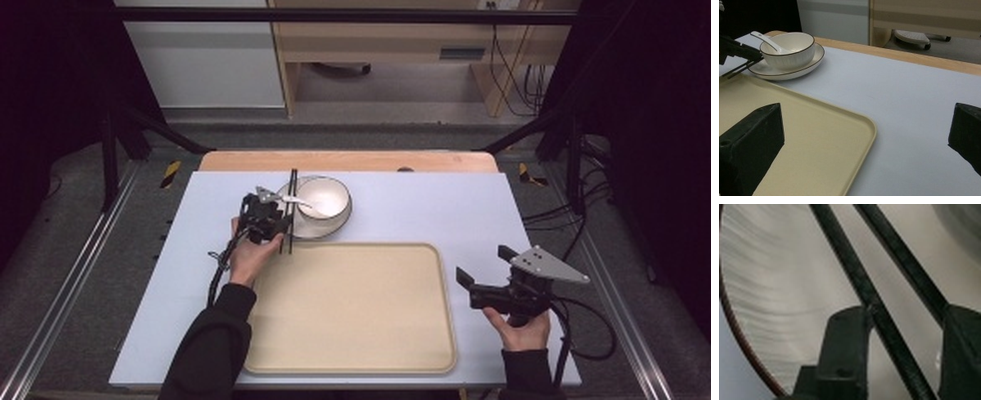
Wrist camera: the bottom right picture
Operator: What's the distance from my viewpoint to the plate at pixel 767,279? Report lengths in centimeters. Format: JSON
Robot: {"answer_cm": 14.4}
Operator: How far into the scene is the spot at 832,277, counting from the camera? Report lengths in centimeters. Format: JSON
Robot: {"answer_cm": 15.5}
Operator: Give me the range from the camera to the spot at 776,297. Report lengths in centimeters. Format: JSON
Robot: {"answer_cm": 14.2}
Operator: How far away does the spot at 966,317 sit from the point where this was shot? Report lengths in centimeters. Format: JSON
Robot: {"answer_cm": 9.1}
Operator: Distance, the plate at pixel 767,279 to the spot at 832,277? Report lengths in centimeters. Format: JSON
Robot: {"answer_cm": 2.3}
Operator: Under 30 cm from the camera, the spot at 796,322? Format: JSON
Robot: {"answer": true}
